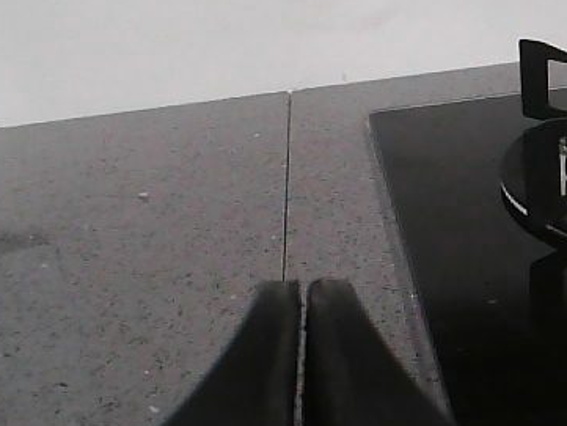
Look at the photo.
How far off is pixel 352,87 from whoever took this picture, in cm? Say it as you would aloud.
sixty-three centimetres
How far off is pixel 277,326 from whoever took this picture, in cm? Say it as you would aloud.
ten centimetres
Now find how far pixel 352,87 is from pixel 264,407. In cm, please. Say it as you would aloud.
fifty-six centimetres
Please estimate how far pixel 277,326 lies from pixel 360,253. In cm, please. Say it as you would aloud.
twenty-eight centimetres
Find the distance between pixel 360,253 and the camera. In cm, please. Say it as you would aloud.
thirty-eight centimetres
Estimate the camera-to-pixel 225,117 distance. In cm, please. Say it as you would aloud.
sixty centimetres
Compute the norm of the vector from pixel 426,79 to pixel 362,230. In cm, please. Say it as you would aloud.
twenty-six centimetres
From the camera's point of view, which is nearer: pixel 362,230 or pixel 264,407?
pixel 264,407
